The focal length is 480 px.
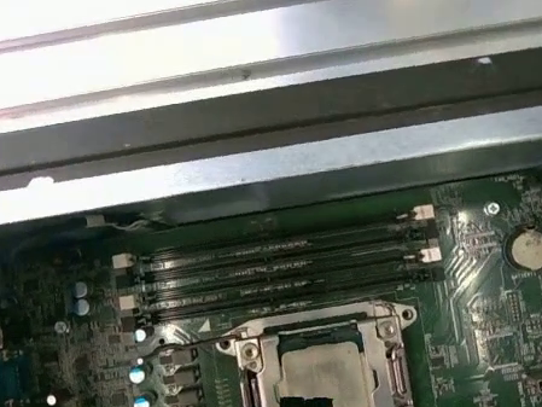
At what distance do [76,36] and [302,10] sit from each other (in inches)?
5.19

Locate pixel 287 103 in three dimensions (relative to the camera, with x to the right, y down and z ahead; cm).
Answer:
(0.3, -2.0, 9.9)

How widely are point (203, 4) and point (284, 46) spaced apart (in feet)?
0.175

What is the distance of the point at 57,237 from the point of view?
0.710 feet

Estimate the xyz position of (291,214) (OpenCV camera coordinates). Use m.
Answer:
(0.011, 0.006, 0.245)

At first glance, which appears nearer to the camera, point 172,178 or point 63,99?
point 172,178

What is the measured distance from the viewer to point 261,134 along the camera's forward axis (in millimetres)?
99

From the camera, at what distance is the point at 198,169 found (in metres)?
0.099

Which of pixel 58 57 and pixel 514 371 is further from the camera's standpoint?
pixel 58 57

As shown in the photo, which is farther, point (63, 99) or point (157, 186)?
point (63, 99)

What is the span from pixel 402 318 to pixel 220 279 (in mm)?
94

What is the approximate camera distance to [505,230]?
24.3 centimetres

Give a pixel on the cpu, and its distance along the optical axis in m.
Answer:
(325, 376), 0.229 m

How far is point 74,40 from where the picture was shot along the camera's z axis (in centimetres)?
28.5

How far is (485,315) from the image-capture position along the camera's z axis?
238 mm

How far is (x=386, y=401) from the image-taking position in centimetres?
22.8

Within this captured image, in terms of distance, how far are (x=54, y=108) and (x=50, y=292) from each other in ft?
0.355

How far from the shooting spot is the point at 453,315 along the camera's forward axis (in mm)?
239
